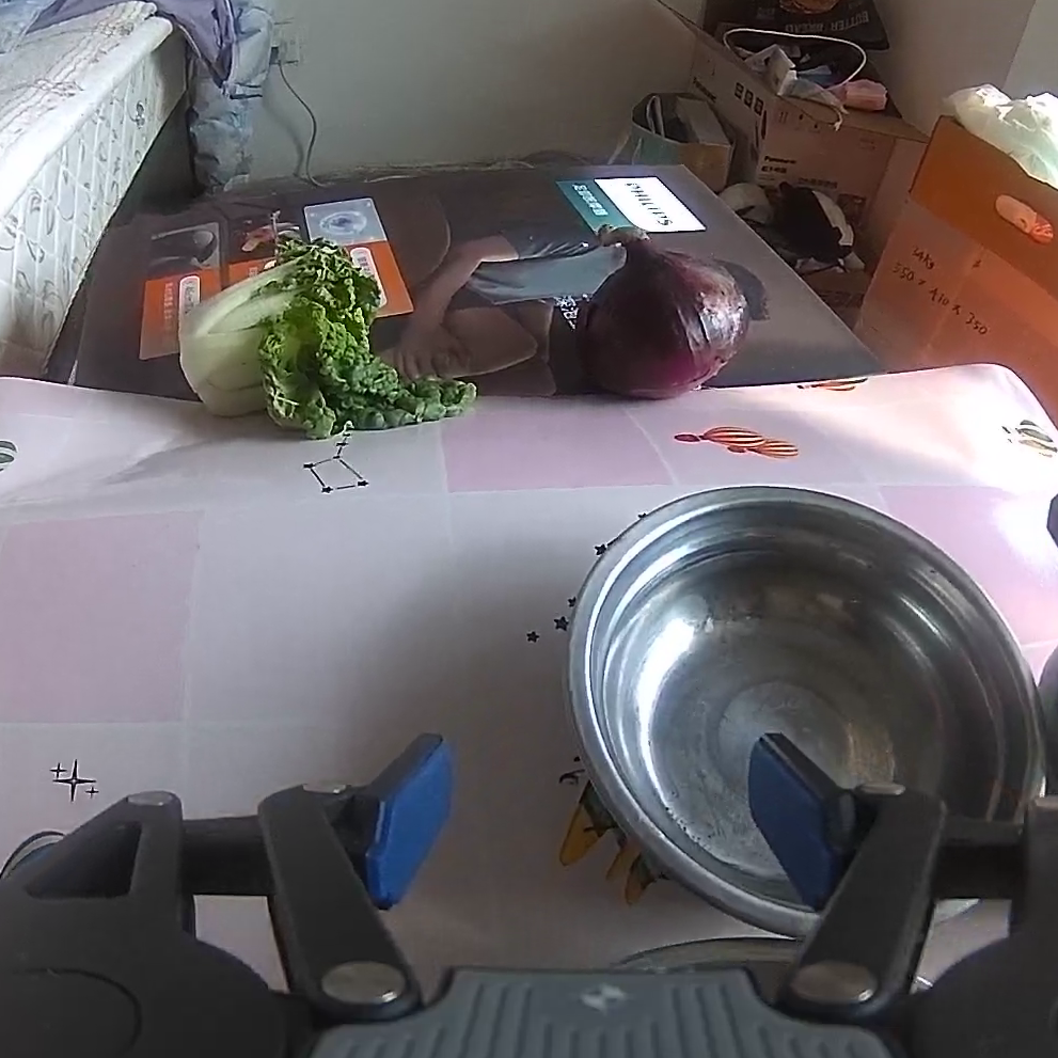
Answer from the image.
Sweeping sideways from the photo's centre, which direction gets you to the steel bowl at (738, 614) before you hit the edge, right or left?
right
Would shoving the steel bowl at (738, 614) rightward bring it closer to the middle of the picture?
no
